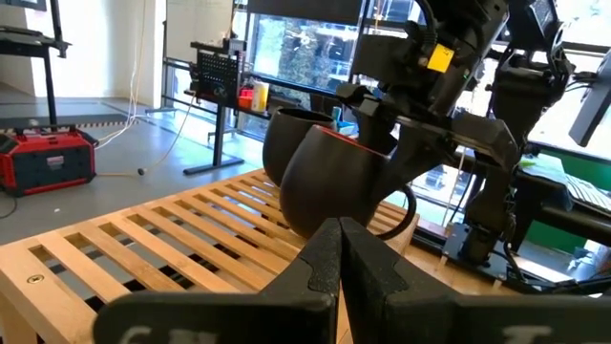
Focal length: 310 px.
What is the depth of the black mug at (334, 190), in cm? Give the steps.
Real span ≈ 9.6 cm
Edges: (287, 168), (374, 210)
Span in pixels = √((374 − 287)² + (210 − 168)²) = 97 px
Depth = focal length × real span / span in pixels = 310 × 9.6 / 97 = 30.7 cm
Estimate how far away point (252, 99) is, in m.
2.51
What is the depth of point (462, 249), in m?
0.68
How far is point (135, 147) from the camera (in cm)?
326.5
